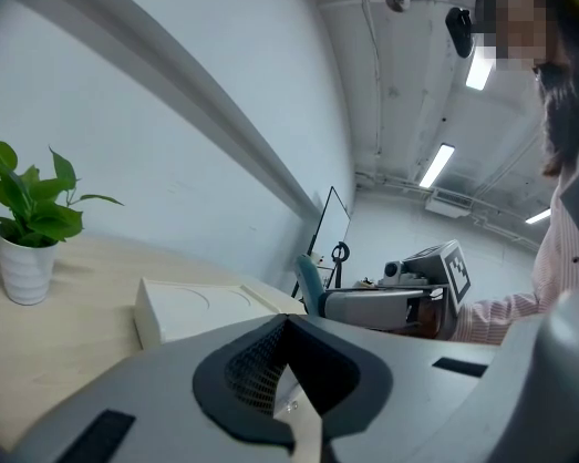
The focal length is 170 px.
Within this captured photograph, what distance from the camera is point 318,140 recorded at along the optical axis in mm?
1507

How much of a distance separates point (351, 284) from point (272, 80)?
382.3cm

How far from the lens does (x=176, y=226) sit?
2.428 feet

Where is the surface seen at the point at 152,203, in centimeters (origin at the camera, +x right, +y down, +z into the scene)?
(-60.3, -12.3, 60.7)

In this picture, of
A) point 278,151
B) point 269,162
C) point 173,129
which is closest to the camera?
point 173,129

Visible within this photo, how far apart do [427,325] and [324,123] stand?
1890mm

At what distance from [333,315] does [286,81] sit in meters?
1.31

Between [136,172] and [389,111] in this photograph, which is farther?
[389,111]

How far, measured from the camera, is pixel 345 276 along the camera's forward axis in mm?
3675

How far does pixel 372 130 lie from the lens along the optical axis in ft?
7.67

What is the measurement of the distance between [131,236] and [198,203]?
371 millimetres

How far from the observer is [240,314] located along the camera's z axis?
0.28 m

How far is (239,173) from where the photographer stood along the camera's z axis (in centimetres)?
100.7

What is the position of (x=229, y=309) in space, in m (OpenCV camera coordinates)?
(-0.110, 0.145, 0.284)

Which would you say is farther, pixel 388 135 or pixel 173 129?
pixel 388 135

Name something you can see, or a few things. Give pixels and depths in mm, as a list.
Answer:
- lid [200,306]: 252 mm

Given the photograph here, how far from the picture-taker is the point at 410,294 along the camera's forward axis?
4.87 inches

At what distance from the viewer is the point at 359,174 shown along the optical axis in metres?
3.60
